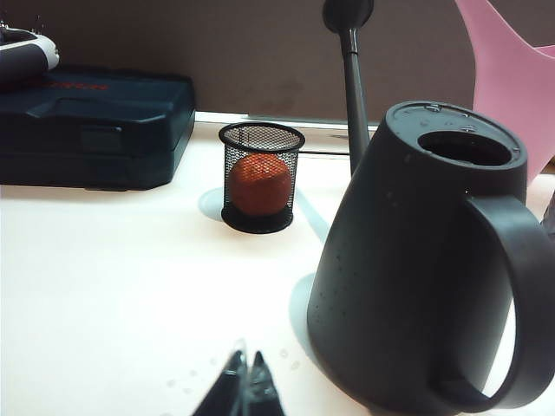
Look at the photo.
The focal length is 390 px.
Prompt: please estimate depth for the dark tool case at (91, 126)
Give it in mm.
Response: 440 mm or so.

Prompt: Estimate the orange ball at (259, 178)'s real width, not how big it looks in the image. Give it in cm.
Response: It's about 6.7 cm across.

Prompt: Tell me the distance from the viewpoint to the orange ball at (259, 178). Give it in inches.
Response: Estimated at 15.8 in.

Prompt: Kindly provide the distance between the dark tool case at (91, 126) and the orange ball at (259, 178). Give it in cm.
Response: They're about 20.2 cm apart.

